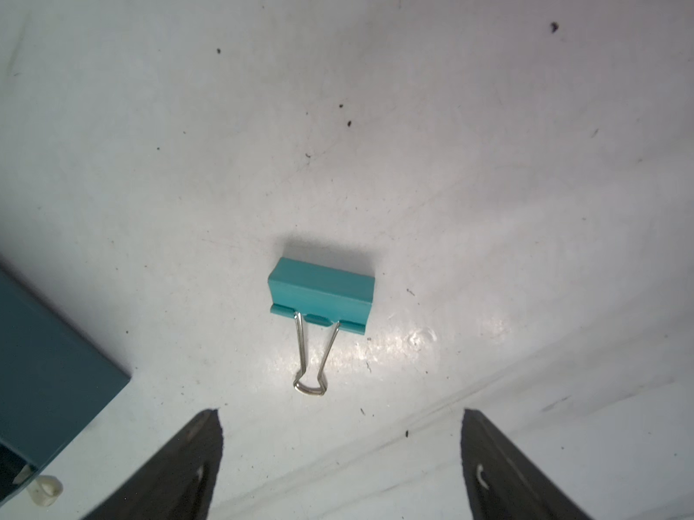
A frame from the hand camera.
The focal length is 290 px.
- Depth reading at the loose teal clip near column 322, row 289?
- Roughly 13.9 cm from the viewpoint.
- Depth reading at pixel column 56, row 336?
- Roughly 17.6 cm from the viewpoint.
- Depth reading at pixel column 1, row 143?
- Roughly 15.2 cm from the viewpoint.
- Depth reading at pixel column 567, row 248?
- Roughly 13.3 cm from the viewpoint.
